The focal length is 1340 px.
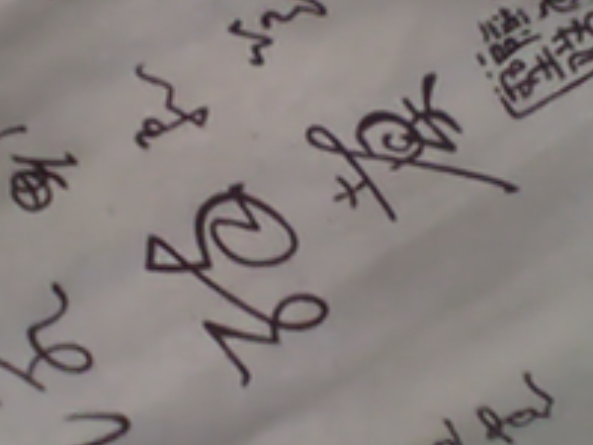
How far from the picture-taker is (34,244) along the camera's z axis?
297 millimetres

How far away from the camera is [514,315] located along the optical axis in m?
0.311

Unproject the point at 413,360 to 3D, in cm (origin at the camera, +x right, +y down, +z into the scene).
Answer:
(2.7, 3.2, 31.1)

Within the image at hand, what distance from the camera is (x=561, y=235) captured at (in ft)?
1.008

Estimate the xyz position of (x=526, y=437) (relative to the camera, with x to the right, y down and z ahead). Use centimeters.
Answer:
(5.4, 5.1, 31.7)

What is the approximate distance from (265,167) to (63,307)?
0.055 metres

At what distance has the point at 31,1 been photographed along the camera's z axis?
28.3 cm

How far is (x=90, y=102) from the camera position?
0.291 meters

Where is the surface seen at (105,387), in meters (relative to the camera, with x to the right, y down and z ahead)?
(-0.044, 0.038, 0.305)

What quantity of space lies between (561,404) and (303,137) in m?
0.089

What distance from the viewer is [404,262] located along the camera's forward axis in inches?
12.01

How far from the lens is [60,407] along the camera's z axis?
0.305 m

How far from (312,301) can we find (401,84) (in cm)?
5.3

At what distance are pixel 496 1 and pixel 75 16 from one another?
92mm

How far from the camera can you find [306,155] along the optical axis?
0.978 feet

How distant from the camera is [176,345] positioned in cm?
30.5
